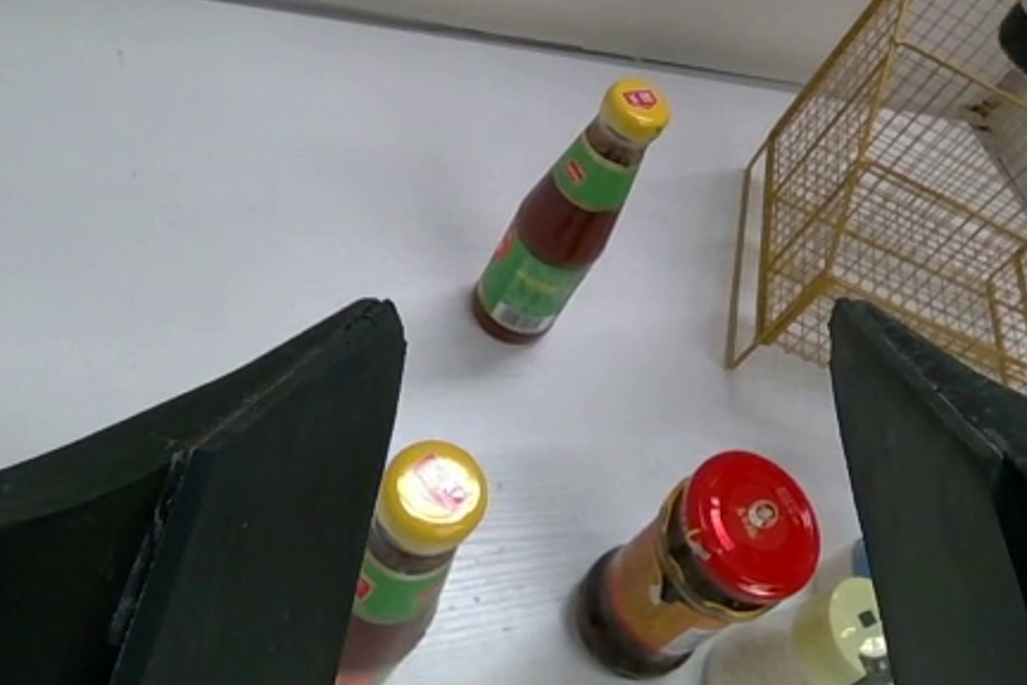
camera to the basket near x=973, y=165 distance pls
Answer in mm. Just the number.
953
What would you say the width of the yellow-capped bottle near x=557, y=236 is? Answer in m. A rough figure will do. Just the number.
0.05
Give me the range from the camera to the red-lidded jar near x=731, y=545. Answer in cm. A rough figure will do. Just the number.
38
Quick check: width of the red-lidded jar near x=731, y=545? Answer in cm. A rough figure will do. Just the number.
5
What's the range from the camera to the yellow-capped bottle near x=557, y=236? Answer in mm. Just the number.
495
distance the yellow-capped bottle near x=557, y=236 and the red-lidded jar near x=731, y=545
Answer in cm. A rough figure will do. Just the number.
19
